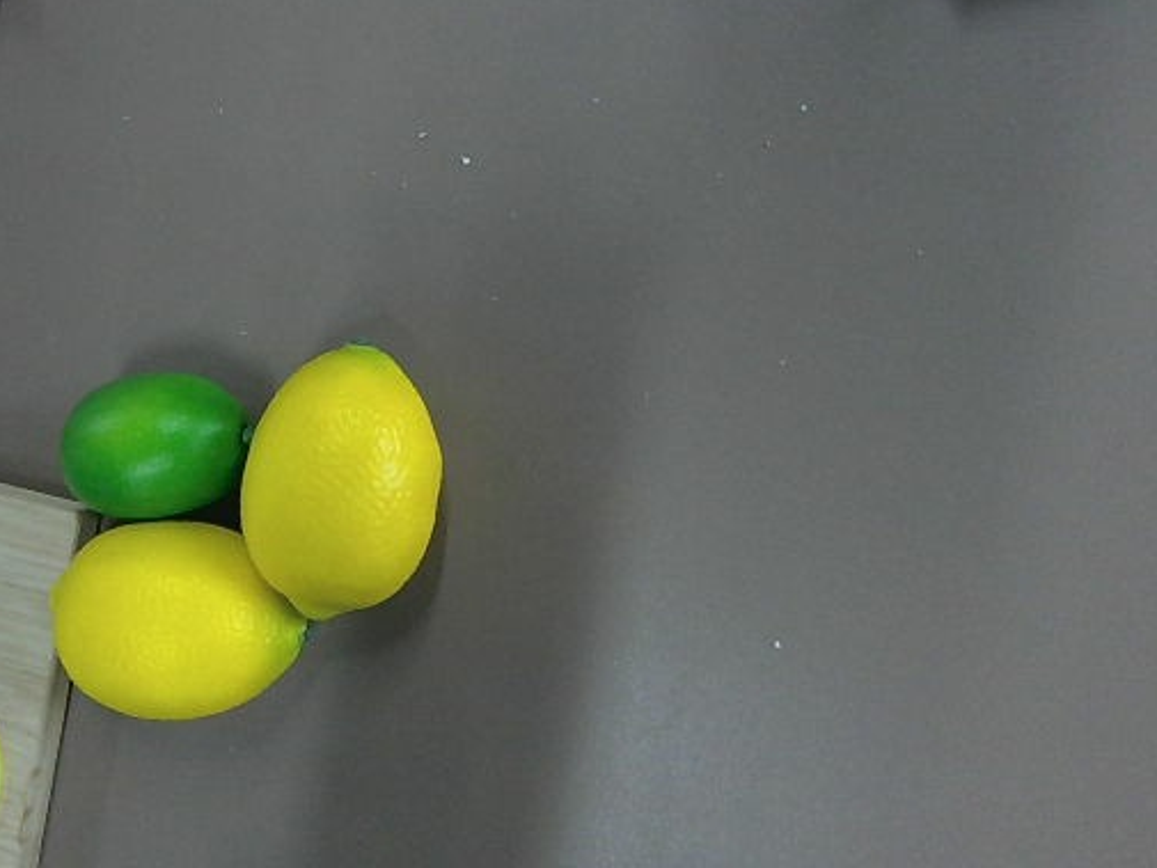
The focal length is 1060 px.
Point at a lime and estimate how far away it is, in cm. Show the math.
Position in the image: (152, 445)
Opposite edges: (154, 374), (154, 516)
Size in pixels = 516 − 374 = 142 px
Physical size ≈ 5.0 cm
Distance from the camera = focal length × physical size / size in pixels = 1060 × 5.0 / 142 = 37.3 cm
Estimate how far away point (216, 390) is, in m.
0.386
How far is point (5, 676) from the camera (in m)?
0.409
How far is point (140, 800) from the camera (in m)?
0.410
